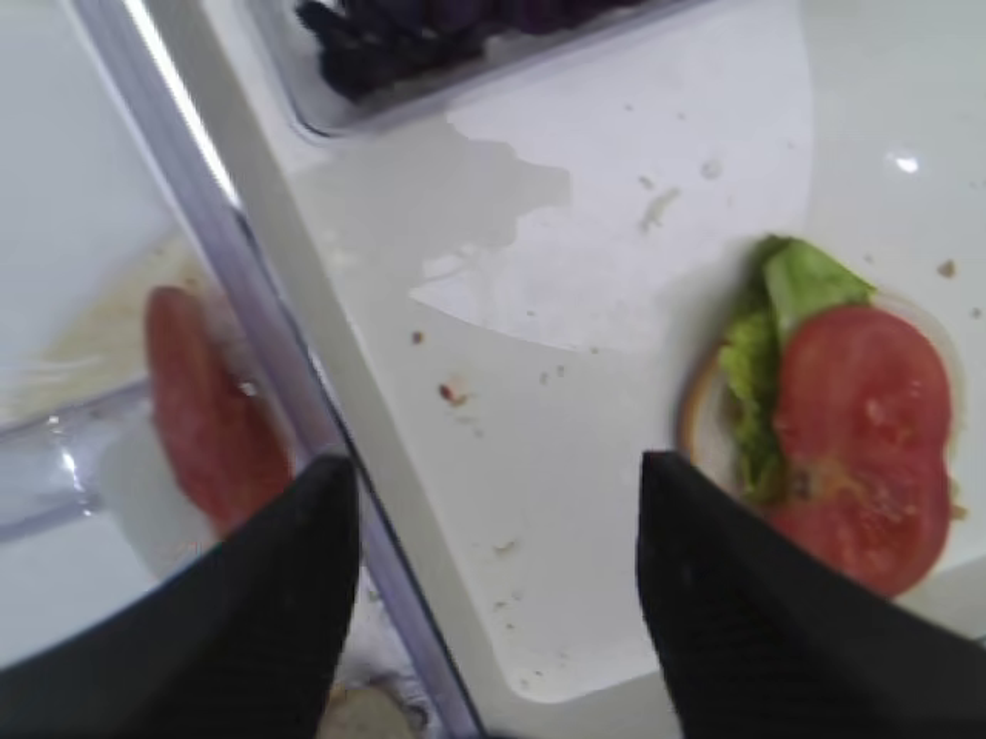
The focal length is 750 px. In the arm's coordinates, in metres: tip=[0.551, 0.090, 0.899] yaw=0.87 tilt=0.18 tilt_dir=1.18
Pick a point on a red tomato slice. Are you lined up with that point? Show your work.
Red tomato slice: pixel (865, 404)
Going straight down, the gripper lands at: (431, 310)
Error right in the picture ≈ 0.117 m
Error up in the picture ≈ -0.021 m
Picture right, in the arm's axes = (cos(yaw), sin(yaw)) = (cos(0.87), sin(0.87)) = (0.645, 0.764)
Picture up, in the arm's axes = (-sin(yaw), cos(yaw)) = (-0.764, 0.645)
Move = error right × picture right + error up × picture up = 0.117 × (0.645, 0.764) + (-0.021) × (-0.764, 0.645) = (0.092, 0.076) m
Goal = tip + move = (0.551, 0.090) + (0.092, 0.076) = (0.643, 0.166) m
Distance to move = √(0.092² + 0.076²) = 0.119 m
Lined up (within 0.02 m)? 0.119 ≥ 0.02, so no
